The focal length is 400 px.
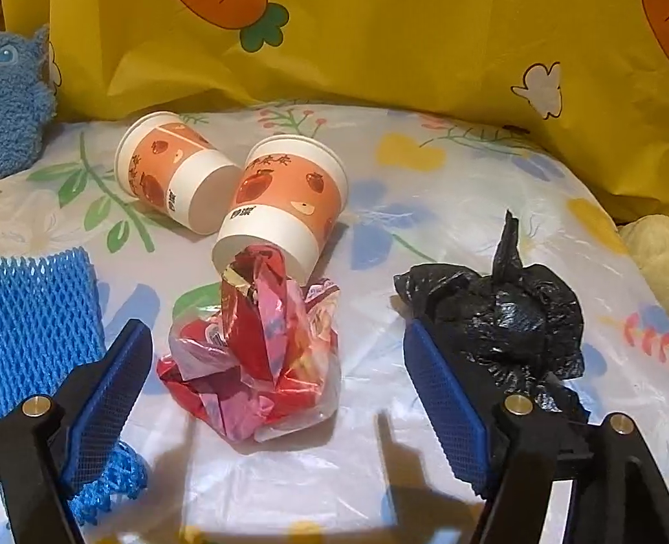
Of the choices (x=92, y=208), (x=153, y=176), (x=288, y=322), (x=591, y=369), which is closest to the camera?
(x=288, y=322)

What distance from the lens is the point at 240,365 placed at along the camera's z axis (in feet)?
0.44

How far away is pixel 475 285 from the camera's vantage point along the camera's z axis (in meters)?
0.18

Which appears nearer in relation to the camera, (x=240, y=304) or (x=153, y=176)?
(x=240, y=304)

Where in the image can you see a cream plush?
[666,263]

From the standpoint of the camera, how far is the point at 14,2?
281 millimetres

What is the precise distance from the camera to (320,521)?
0.14m

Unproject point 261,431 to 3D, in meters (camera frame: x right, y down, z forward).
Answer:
(-0.025, 0.060, 0.139)

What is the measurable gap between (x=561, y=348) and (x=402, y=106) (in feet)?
1.01

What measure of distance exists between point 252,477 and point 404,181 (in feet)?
0.81

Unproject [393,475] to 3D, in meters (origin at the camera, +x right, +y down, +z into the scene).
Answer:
(0.028, 0.088, 0.157)

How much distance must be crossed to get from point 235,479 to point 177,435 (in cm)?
3.3

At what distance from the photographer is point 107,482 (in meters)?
0.13

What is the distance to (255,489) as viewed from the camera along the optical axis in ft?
0.48

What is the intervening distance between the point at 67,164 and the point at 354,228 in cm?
28.0

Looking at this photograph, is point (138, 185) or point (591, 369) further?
point (138, 185)

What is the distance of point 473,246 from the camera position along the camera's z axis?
265 mm

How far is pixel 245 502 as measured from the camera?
0.14 meters
